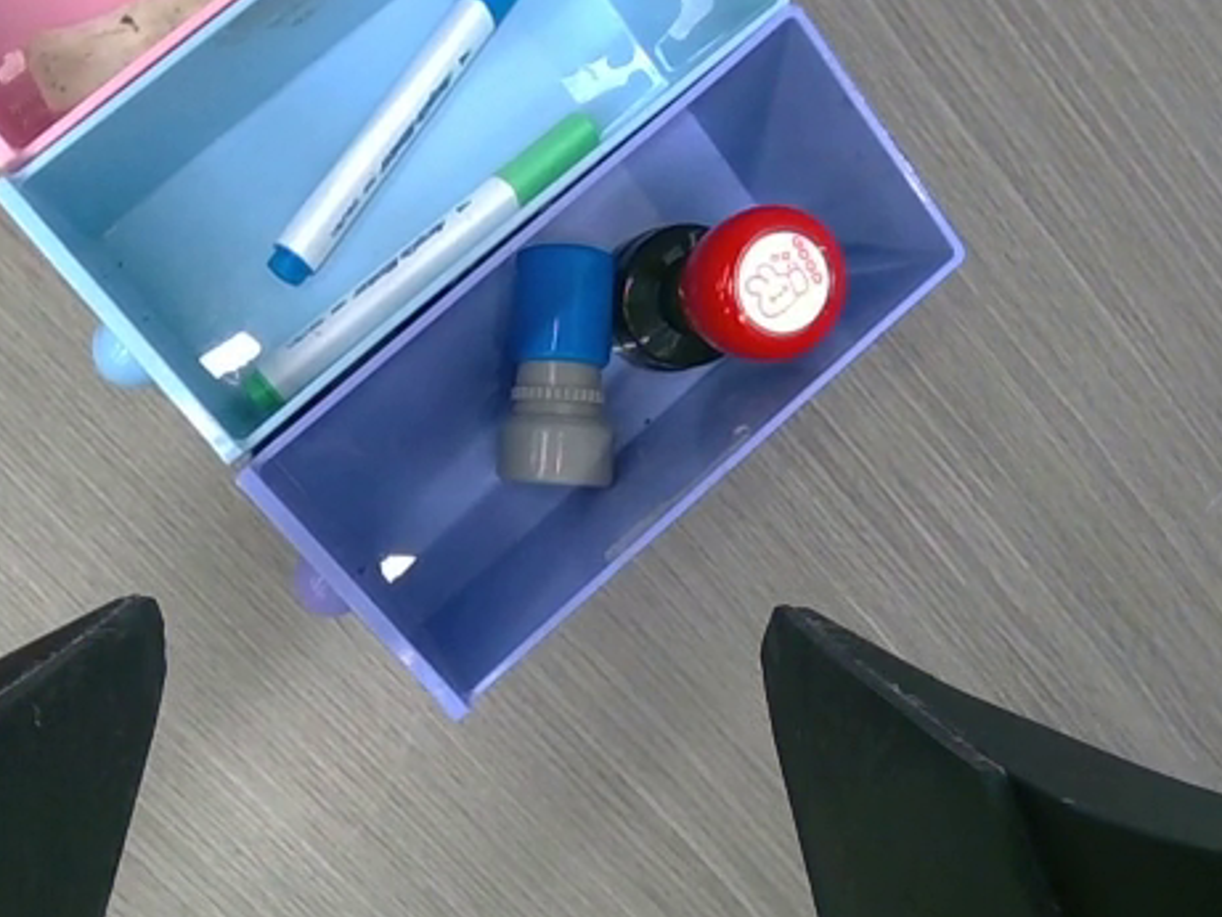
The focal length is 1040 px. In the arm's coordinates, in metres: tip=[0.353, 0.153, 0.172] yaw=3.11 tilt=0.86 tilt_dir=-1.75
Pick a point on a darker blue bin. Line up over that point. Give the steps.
Darker blue bin: at (422, 541)
Where the gripper would land: (377, 545)
Gap right in the image ≈ 0.013 m
Gap up in the image ≈ 0.000 m
Image right, in the arm's axes = (cos(yaw), sin(yaw)) = (cos(3.11), sin(3.11)) = (-1.000, 0.032)
Image up, in the arm's axes = (-sin(yaw), cos(yaw)) = (-0.032, -1.000)
Move = gap right · image right + gap up · image up = 0.013 · (-1.000, 0.032) + 0.000 · (-0.032, -1.000) = (-0.013, 0.000) m
New position = tip + move = (0.353, 0.153) + (-0.013, 0.000) = (0.340, 0.153) m
Distance to move = √((-0.013)² + 0.000²) = 0.013 m
Lined up before moving (within 0.02 m)? 0.013 < 0.02, so yes
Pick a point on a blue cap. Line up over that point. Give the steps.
Blue cap: at (414, 99)
Where the gripper would land: (377, 545)
Gap right in the image ≈ 0.007 m
Gap up in the image ≈ 0.121 m
Image right, in the arm's axes = (cos(yaw), sin(yaw)) = (cos(3.11), sin(3.11)) = (-1.000, 0.032)
Image up, in the arm's axes = (-sin(yaw), cos(yaw)) = (-0.032, -1.000)
Move = gap right · image right + gap up · image up = 0.007 · (-1.000, 0.032) + 0.121 · (-0.032, -1.000) = (-0.011, -0.121) m
New position = tip + move = (0.353, 0.153) + (-0.011, -0.121) = (0.342, 0.032) m
Distance to move = √((-0.011)² + (-0.121)²) = 0.121 m
Lined up before moving (within 0.02 m)? 0.121 ≥ 0.02, so no
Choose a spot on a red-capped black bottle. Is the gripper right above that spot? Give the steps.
Red-capped black bottle: at (740, 290)
Where the gripper would land: (377, 545)
Gap right in the image ≈ 0.075 m
Gap up in the image ≈ 0.063 m
Image right, in the arm's axes = (cos(yaw), sin(yaw)) = (cos(3.11), sin(3.11)) = (-1.000, 0.032)
Image up, in the arm's axes = (-sin(yaw), cos(yaw)) = (-0.032, -1.000)
Move = gap right · image right + gap up · image up = 0.075 · (-1.000, 0.032) + 0.063 · (-0.032, -1.000) = (-0.077, -0.061) m
New position = tip + move = (0.353, 0.153) + (-0.077, -0.061) = (0.276, 0.092) m
Distance to move = √((-0.077)² + (-0.061)²) = 0.098 m
Lined up (within 0.02 m)? 0.098 ≥ 0.02, so no
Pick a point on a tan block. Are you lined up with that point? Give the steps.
Tan block: at (112, 41)
Where the gripper would land: (377, 545)
Gap right in the image ≈ -0.071 m
Gap up in the image ≈ 0.131 m
Image right, in the arm's axes = (cos(yaw), sin(yaw)) = (cos(3.11), sin(3.11)) = (-1.000, 0.032)
Image up, in the arm's axes = (-sin(yaw), cos(yaw)) = (-0.032, -1.000)
Move = gap right · image right + gap up · image up = -0.071 · (-1.000, 0.032) + 0.131 · (-0.032, -1.000) = (0.067, -0.133) m
New position = tip + move = (0.353, 0.153) + (0.067, -0.133) = (0.420, 0.020) m
Distance to move = √(0.067² + (-0.133)²) = 0.149 m
Lined up (within 0.02 m)? 0.149 ≥ 0.02, so no
